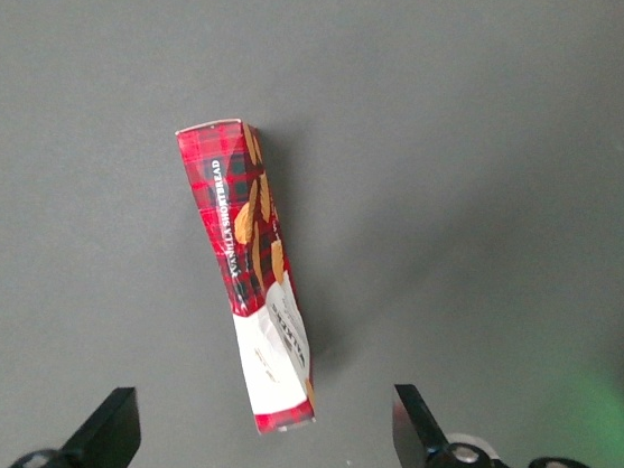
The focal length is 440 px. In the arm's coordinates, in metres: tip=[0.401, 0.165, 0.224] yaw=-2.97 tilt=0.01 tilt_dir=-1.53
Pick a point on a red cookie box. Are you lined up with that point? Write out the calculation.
Red cookie box: at (251, 279)
Spot straight below the gripper: (277, 281)
Error right in the image ≈ -0.014 m
Error up in the image ≈ 0.017 m
Image right, in the arm's axes = (cos(yaw), sin(yaw)) = (cos(-2.97), sin(-2.97)) = (-0.985, -0.171)
Image up, in the arm's axes = (-sin(yaw), cos(yaw)) = (0.171, -0.985)
Move = error right × image right + error up × image up = -0.014 × (-0.985, -0.171) + 0.017 × (0.171, -0.985) = (0.017, -0.014) m
New position = tip + move = (0.401, 0.165) + (0.017, -0.014) = (0.418, 0.151) m
Distance to move = √(0.017² + (-0.014)²) = 0.022 m
Lined up (within 0.02 m)? 0.022 ≥ 0.02, so no
